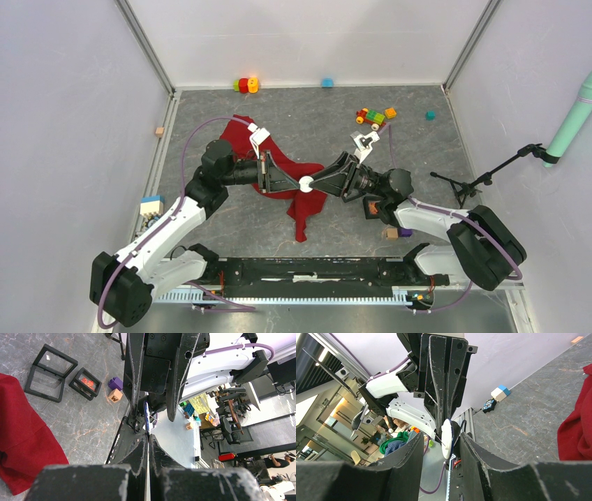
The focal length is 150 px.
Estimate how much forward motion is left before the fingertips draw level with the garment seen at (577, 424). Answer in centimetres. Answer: 10.9
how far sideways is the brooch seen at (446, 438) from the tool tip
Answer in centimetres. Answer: 0.5 to the right
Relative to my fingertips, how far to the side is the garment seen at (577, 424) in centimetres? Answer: 28.6 to the right
